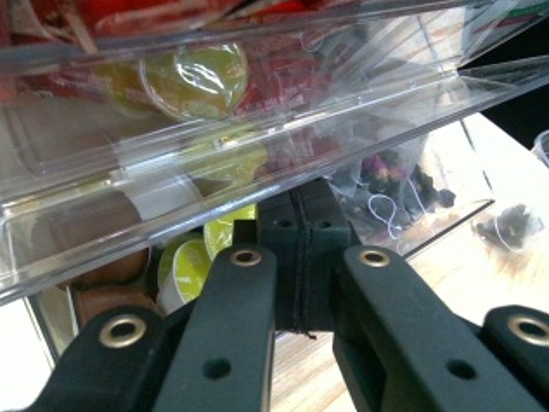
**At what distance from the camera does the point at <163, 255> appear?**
18.6 cm

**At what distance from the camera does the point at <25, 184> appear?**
11.1 cm

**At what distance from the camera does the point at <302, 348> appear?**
23.9 cm

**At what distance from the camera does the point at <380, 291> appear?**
6.8 cm

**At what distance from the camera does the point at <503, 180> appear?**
38.6 cm

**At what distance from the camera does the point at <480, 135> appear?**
42.6 cm

